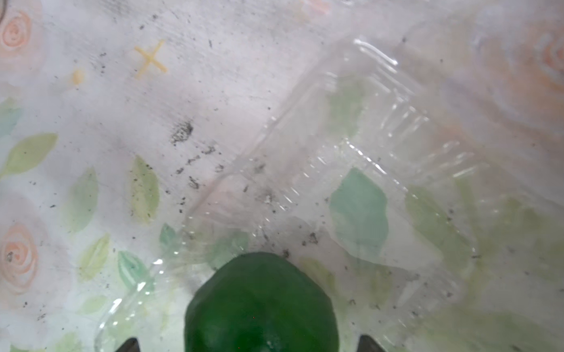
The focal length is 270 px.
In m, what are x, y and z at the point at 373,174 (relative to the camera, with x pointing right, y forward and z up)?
(0.049, 0.160, 0.000)

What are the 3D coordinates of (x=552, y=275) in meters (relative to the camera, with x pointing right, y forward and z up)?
(0.127, 0.146, -0.045)

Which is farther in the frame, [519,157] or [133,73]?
[133,73]

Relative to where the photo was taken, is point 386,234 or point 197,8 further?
point 197,8

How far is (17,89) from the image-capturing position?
196mm

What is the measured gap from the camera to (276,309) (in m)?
0.110

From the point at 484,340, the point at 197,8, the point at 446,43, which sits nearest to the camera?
the point at 484,340

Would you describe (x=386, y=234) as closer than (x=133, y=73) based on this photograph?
Yes

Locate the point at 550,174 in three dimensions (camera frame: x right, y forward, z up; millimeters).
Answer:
(129, 152, 0)

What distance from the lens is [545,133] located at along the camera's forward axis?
0.155 m

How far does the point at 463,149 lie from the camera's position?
157 mm

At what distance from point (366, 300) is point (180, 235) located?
115 mm

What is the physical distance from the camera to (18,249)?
17.8cm

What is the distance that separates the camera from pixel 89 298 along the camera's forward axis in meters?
0.168

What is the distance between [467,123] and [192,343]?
0.557ft

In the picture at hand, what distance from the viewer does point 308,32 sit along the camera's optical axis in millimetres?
175

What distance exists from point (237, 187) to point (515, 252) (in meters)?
0.146

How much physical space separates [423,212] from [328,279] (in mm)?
60

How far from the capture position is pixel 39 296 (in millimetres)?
172

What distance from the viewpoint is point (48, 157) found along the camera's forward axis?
0.185 metres

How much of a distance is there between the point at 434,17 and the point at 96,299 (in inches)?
10.41

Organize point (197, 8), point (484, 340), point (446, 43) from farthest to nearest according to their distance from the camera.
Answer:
point (197, 8) → point (446, 43) → point (484, 340)

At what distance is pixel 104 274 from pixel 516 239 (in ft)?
0.785
